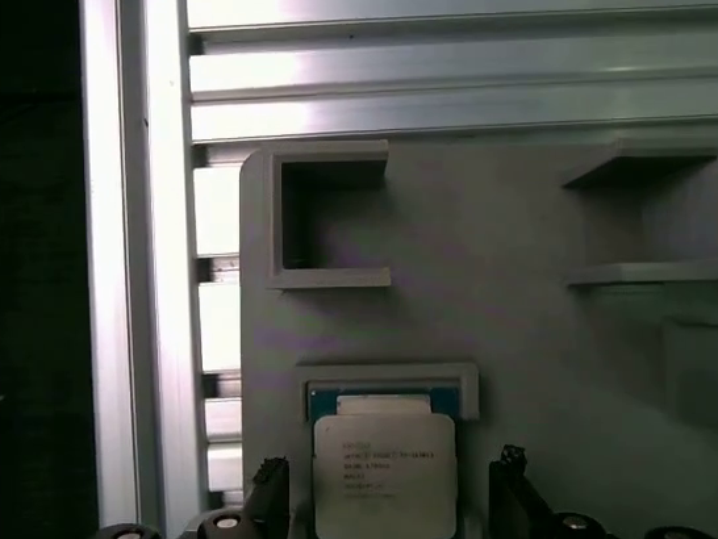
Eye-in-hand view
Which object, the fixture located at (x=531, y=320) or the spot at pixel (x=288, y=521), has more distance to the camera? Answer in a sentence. From the camera's viewpoint, the farther of the fixture located at (x=531, y=320) and the spot at pixel (x=288, y=521) is the fixture located at (x=531, y=320).
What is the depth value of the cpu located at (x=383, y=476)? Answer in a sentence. Relative to the camera, the cpu located at (x=383, y=476) sits at a depth of 6.1 inches.
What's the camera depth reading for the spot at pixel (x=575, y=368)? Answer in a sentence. From where the picture was taken, the spot at pixel (x=575, y=368) is about 6.8 inches away.
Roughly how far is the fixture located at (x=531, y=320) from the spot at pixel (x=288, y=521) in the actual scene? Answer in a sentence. The estimated distance from the spot at pixel (x=288, y=521) to the fixture located at (x=531, y=320) is 3.9 inches.
